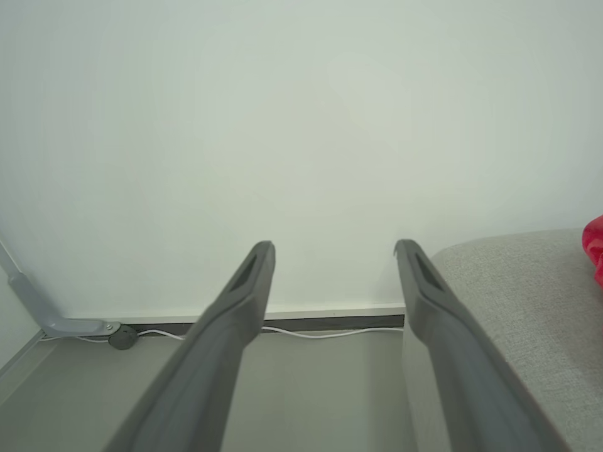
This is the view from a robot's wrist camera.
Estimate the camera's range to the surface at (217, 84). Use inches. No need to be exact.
The surface at (217, 84) sits about 19in away.

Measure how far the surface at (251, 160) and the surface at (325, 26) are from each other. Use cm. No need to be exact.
~23cm

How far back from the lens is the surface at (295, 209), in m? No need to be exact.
0.58m from the camera.

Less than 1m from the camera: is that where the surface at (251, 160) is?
yes

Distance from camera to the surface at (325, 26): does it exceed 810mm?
no

